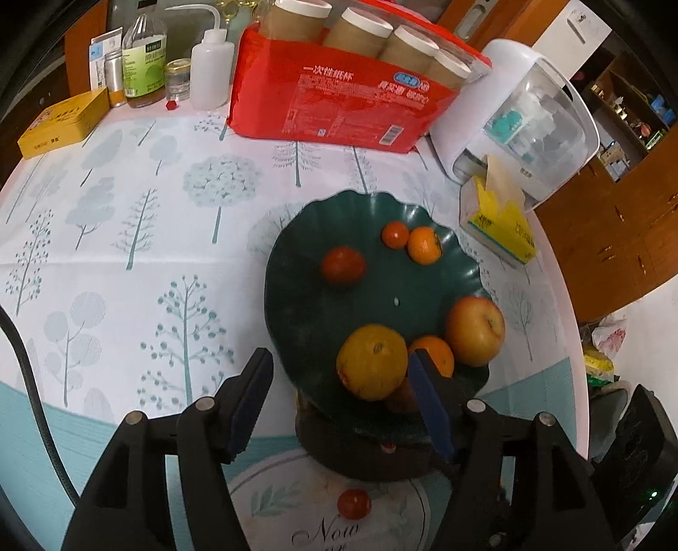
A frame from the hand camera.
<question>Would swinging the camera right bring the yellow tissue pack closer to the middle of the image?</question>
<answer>yes</answer>
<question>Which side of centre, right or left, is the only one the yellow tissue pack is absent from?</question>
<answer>left</answer>
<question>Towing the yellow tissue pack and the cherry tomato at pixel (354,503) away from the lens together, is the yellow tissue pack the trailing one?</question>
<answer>no</answer>
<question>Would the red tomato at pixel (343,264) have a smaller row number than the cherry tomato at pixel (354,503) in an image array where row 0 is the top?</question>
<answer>yes</answer>
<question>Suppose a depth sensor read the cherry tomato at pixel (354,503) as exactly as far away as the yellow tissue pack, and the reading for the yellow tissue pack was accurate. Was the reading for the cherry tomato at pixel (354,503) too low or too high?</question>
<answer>too high</answer>
